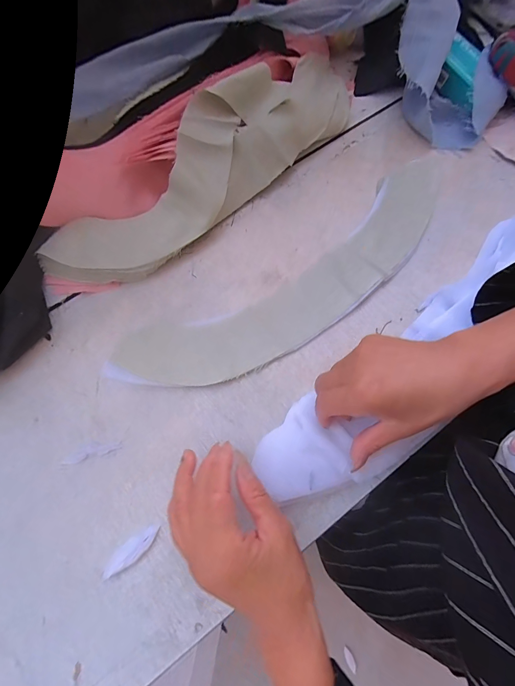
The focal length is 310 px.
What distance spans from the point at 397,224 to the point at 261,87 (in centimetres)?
21.9

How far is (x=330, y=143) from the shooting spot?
0.397 meters

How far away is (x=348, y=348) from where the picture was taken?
32.9 centimetres

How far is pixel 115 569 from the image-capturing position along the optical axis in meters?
0.271

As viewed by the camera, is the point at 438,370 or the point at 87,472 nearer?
the point at 438,370

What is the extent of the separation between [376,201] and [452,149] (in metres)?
0.134

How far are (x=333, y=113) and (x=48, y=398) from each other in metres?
0.461

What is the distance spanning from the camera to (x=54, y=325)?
1.086 feet

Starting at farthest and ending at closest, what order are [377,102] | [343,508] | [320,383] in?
[377,102] → [343,508] → [320,383]

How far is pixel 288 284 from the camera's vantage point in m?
0.348

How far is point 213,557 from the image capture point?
8.01 inches

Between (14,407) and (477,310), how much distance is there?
46.8 centimetres

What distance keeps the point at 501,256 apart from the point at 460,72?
257 mm

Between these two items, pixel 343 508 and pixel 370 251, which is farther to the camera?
pixel 370 251

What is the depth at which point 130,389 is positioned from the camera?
1.024 ft

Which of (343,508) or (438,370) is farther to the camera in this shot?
(343,508)

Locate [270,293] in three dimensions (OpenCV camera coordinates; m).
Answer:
(0.014, -0.054, 0.344)

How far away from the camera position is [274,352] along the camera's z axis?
0.325 metres

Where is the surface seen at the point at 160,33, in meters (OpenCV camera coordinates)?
(-0.106, -0.337, 0.341)

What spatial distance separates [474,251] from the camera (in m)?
0.364

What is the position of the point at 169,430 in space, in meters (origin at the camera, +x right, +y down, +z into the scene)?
(-0.085, 0.085, 0.304)

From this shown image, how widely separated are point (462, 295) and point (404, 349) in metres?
0.140

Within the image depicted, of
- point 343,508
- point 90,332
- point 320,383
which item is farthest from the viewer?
point 90,332
